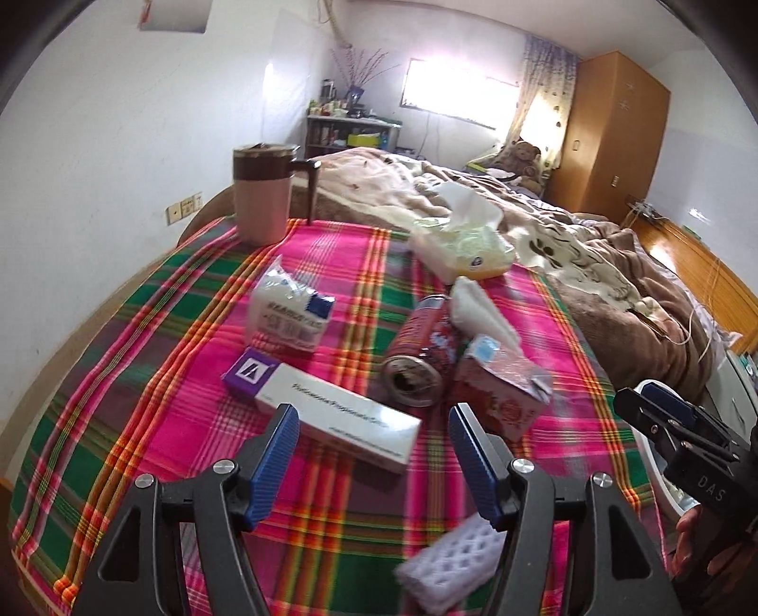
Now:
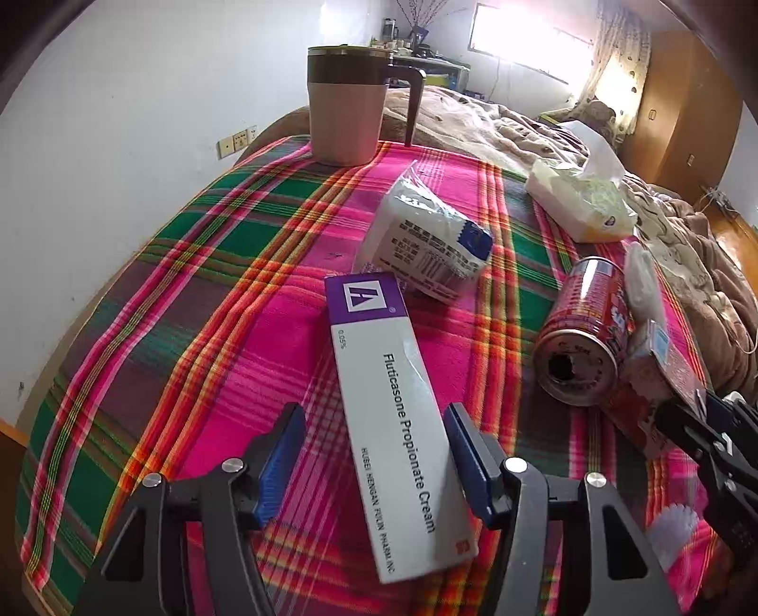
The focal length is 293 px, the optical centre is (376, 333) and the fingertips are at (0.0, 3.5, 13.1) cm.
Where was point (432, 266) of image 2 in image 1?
[292, 329]
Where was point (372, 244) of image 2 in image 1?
[253, 319]
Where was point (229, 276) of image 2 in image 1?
[178, 332]
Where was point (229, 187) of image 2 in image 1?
[176, 266]
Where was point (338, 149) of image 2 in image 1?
[257, 231]
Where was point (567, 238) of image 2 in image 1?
[438, 283]
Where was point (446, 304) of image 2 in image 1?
[305, 350]
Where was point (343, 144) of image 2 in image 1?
[260, 228]
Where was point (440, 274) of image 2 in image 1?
[298, 333]
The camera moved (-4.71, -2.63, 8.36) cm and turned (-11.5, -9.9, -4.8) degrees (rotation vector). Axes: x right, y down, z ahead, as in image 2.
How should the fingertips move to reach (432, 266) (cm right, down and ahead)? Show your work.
Match in image 1: (292, 329)
Lens distortion: small
Corrected for the turn = (292, 329) rotated by (11.5, 9.9, 4.8) degrees = (346, 265)
Parallax in x = 346 - 432 = -86 px
Pixels from centre = 346 - 376 = -30 px
Depth = (focal length * move right - pixels from centre * move ahead) / parallax = (293 * (-4.71) - (-30) * 8.36) / (-86) = (-1380.03 - (-250.8)) / (-86) = -1129.23 / (-86) = 13.1 cm
Right of the camera = (x - centre x) * depth / focal length = (432 - 376) * 13.1 / 293 = 2.5 cm
Down from the camera = (y - centre y) * depth / focal length = (266 - 333) * 13.1 / 293 = -3.0 cm
From the fingertips = (right, down, depth) - fingertips = (2.5, -3.0, 13.1) - (0.0, 3.5, 13.1) = (2.5, -6.5, 0.0) cm
Between the fingers? no
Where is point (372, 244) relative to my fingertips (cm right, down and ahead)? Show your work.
Match in image 1: (253, 319)
Lens distortion: too large to triangulate
Estimated depth: about 13.6 cm
Right of the camera: about -0.2 cm
Down from the camera: about -4.3 cm
From the fingertips = (right, down, depth) - fingertips = (-0.2, -4.3, 13.6) - (0.0, 3.5, 13.1) = (-0.2, -7.8, 0.5) cm
Between the fingers? no
